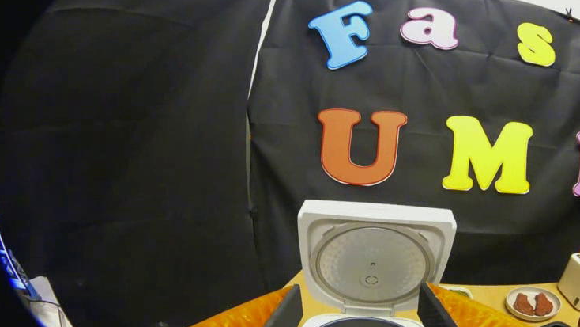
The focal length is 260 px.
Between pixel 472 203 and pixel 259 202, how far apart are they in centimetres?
80.3

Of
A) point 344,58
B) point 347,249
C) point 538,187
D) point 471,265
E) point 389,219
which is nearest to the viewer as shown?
point 389,219

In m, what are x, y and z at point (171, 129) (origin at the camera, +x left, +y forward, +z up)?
(0.385, 0.737, 0.123)

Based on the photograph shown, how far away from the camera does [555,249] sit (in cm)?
46.5

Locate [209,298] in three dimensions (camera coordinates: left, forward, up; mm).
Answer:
(349, 797, -542)

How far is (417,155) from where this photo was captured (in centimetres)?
77.5

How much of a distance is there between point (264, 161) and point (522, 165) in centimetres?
96.9

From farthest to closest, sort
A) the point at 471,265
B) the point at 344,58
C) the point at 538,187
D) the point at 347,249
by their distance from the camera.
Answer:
the point at 344,58 > the point at 471,265 > the point at 538,187 > the point at 347,249

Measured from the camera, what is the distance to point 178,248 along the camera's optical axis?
744 mm

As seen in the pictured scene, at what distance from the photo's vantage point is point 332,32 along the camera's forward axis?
904 mm

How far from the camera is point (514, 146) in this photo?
1.986 feet

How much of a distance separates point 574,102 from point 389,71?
29.71 inches

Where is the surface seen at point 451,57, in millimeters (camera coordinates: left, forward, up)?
(-546, 707, 462)

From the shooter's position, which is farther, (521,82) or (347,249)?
(521,82)

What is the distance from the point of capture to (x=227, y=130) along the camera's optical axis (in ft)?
3.005

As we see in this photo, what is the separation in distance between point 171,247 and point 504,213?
1.133 metres

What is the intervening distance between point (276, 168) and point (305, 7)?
81.8 cm

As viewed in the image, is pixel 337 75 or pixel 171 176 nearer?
pixel 171 176

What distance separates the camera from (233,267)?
0.906 m

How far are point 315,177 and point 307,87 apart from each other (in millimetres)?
396

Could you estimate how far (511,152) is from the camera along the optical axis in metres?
0.610

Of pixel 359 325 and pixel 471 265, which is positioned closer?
pixel 359 325

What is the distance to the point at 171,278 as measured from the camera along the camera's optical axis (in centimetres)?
70.0
